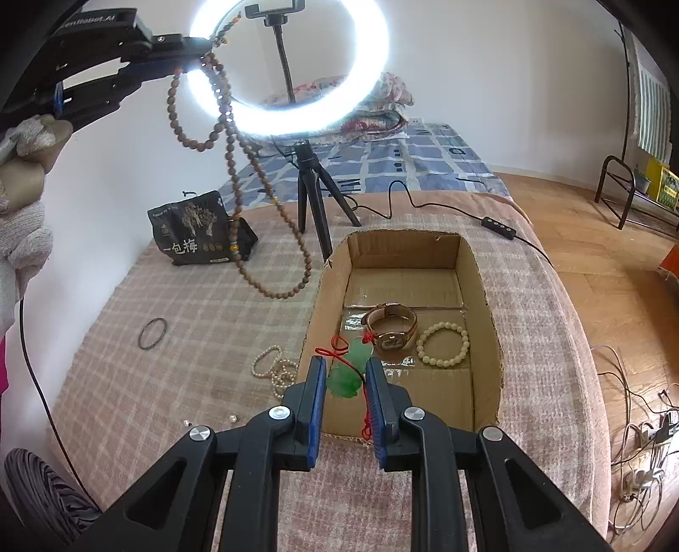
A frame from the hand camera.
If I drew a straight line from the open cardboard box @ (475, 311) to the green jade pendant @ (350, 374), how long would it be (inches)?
7.9 in
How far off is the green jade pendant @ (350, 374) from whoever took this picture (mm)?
124 mm
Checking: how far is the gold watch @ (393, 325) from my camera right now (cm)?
30.6 cm
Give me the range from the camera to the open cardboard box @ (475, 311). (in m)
0.262 m
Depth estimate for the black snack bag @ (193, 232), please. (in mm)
446 mm
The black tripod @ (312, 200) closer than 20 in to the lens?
yes
